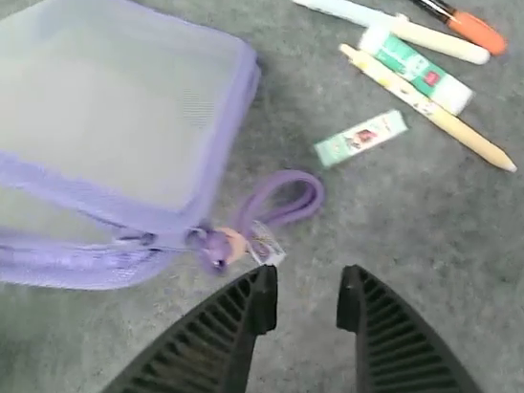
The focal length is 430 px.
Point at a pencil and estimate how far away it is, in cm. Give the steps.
Pixel: (430, 109)
Opposite edges: (341, 45), (514, 170)
Span in the image = √((514 − 341)² + (170 − 45)²) = 213 px
Actual span ≈ 14.2 cm
Depth = focal length × actual span ÷ span in the image = 430 × 14.2 ÷ 213 = 28.7 cm
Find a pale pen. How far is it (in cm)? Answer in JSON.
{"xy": [385, 20], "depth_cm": 29.1}
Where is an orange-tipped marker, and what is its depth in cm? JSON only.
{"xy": [449, 13], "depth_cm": 29.2}
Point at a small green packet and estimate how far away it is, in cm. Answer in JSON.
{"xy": [361, 138], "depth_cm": 28.7}
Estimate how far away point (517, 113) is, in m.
0.29
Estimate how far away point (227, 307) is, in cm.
11.1
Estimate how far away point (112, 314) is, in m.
0.27
